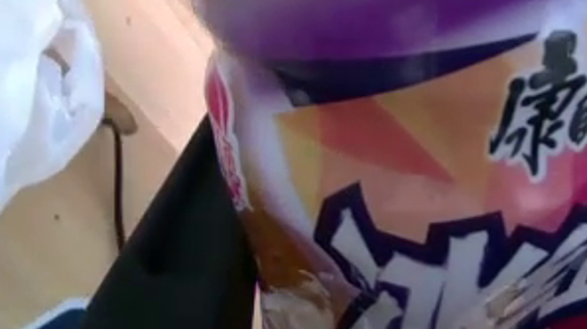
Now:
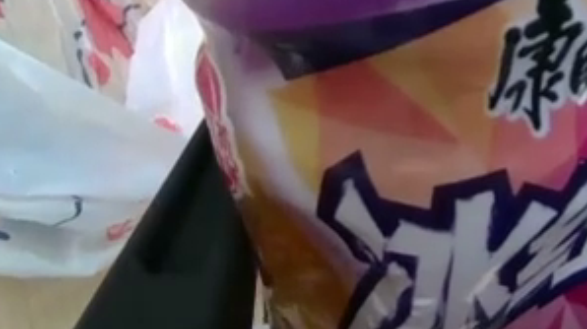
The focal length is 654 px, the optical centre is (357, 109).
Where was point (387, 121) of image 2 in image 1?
moved
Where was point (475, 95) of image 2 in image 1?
moved
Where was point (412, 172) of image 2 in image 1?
moved
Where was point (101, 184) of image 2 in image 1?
out of view
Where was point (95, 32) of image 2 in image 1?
out of view
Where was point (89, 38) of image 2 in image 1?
out of view
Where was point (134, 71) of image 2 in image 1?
out of view
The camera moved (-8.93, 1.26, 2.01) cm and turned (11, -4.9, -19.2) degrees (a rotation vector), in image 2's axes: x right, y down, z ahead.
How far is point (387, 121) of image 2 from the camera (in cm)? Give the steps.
Match in image 1: it moved, so can't triangulate
Estimated depth ≈ 6.6 cm
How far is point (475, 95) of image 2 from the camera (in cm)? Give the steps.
Match in image 1: it moved, so can't triangulate
Estimated depth ≈ 6.4 cm
